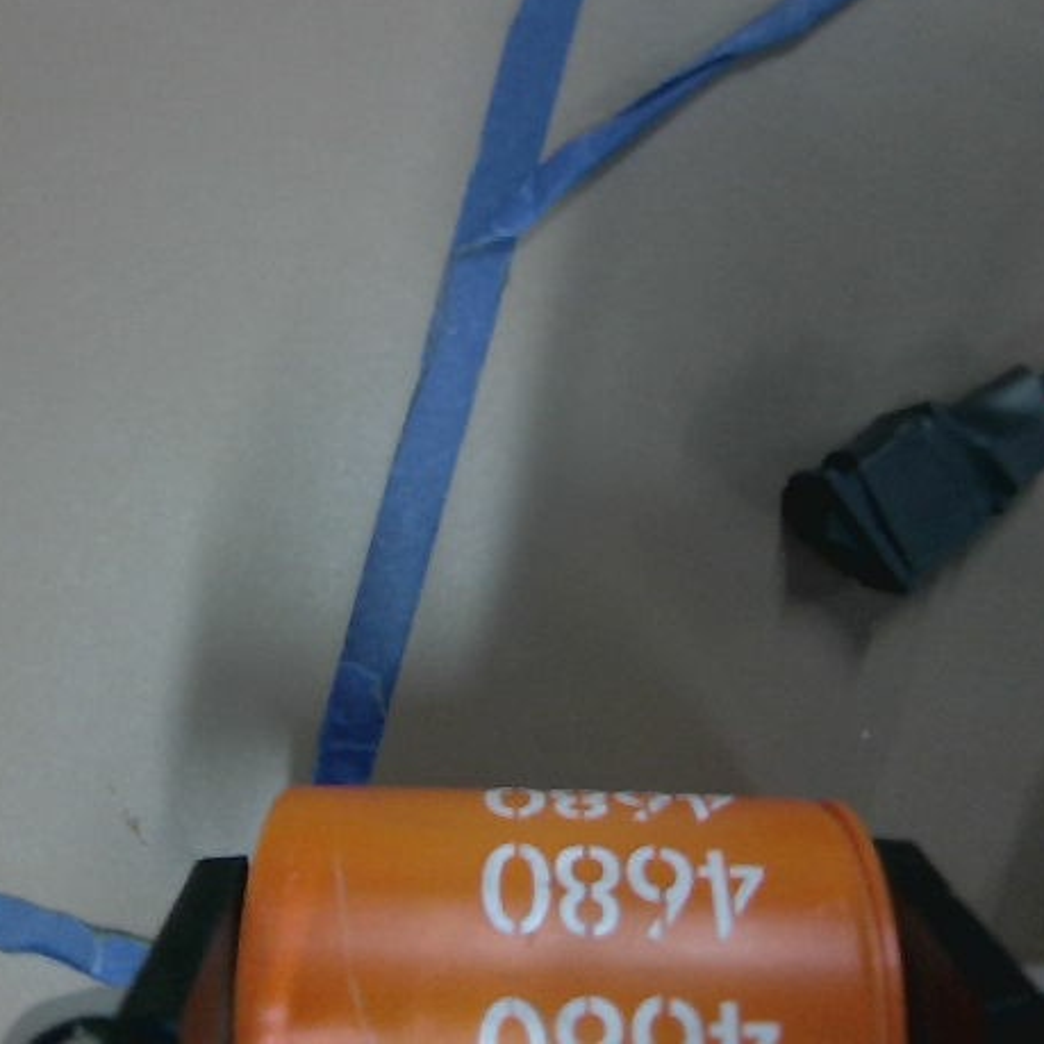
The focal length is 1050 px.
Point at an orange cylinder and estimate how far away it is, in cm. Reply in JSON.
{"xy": [499, 917], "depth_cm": 12.4}
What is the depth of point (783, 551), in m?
0.165
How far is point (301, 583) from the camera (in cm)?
17.1
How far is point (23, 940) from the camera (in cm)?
17.8
